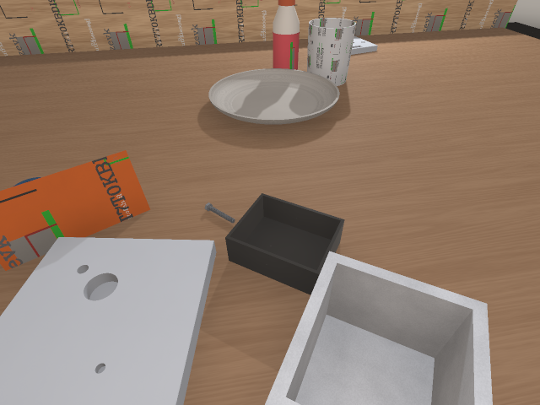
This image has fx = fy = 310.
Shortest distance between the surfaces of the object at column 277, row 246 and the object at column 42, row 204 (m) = 0.111 m
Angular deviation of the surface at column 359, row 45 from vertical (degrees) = 87 degrees
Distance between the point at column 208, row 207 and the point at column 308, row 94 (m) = 0.324 m
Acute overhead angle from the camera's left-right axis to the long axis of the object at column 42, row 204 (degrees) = 37 degrees
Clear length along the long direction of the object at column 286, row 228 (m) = 0.077 m
